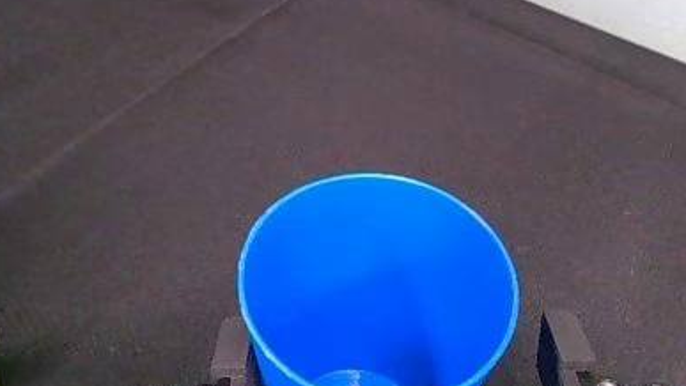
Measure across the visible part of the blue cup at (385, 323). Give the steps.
True size ≈ 6.1 cm
Endpoints: (257, 359), (518, 287)
Size in pixels = √((518 - 257)² + (359 - 287)²) = 271 px
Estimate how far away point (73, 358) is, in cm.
22.5
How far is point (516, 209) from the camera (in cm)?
28.3
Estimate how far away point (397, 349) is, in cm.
20.1
